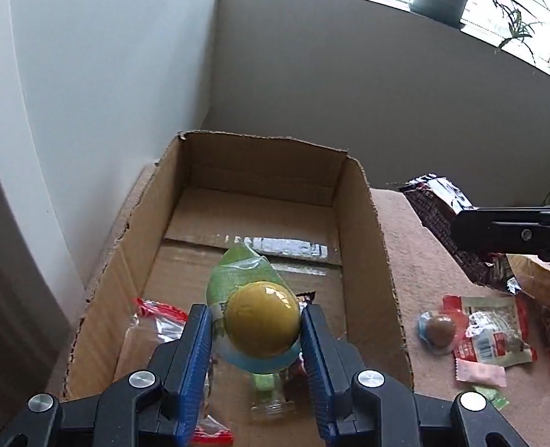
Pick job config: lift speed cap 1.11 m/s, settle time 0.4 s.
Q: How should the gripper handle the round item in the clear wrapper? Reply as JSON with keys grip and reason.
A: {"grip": "gentle, fingers on both sides of the round part", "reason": "the thin wrapper could slip or tear if squeezed hard"}
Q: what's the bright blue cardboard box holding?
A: The box is brown, with small packaged items inside.
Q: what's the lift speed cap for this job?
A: The lift speed cap is 1.11 m/s.
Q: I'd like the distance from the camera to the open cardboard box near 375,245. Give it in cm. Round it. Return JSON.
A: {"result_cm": 24}
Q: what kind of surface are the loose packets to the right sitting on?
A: They're on a flat, light beige or pinkish surface next to a grey wall.
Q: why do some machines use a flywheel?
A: A flywheel stores rotational energy and smooths out changes in speed.
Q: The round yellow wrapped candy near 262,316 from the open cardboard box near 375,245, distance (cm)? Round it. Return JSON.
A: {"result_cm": 15}
